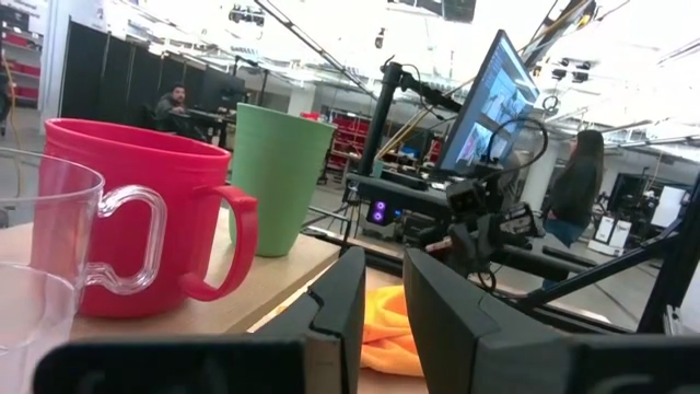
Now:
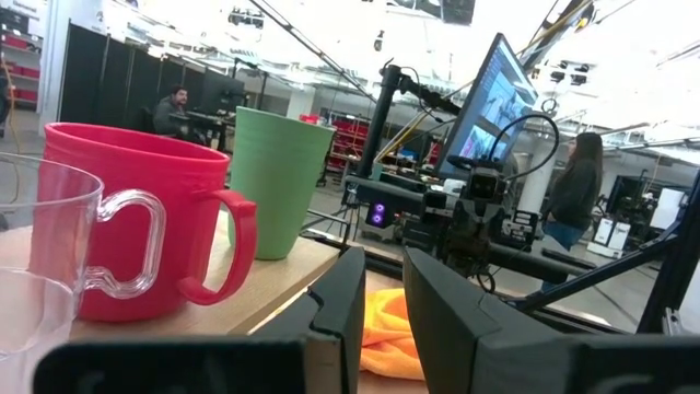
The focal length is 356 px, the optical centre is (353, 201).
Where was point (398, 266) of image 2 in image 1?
[399, 264]
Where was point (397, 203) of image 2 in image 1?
[398, 200]
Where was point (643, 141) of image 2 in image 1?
[645, 139]
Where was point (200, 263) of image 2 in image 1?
[201, 259]
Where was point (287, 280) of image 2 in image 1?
[288, 277]
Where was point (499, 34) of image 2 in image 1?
[500, 31]
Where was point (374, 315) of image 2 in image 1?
[375, 312]
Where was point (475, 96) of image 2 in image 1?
[476, 94]
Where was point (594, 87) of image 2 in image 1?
[596, 84]
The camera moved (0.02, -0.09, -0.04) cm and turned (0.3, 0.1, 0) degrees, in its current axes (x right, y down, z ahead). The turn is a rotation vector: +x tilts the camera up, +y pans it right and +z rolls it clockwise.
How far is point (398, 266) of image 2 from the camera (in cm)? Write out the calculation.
Match in image 1: (399, 264)
Lens distortion: small
Corrected for the turn = (399, 264) rotated by (-0.3, -0.1, 0) degrees = (398, 266)
Parallax in x = 398 − 398 = 0 px, too small to triangulate
Depth ≈ 86.5 cm
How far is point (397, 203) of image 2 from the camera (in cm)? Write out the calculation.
Match in image 1: (398, 200)
Lens distortion: small
Corrected for the turn = (398, 200) rotated by (-0.3, -0.1, 0) degrees = (397, 202)
Parallax in y = 202 − 203 = -1 px, too small to triangulate
Depth ≈ 124.4 cm
